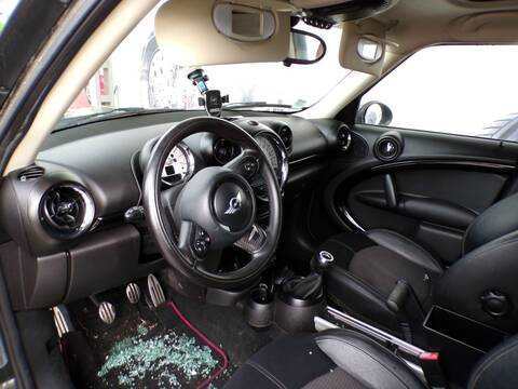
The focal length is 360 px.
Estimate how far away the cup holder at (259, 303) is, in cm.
127.5
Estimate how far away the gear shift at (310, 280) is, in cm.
117.5
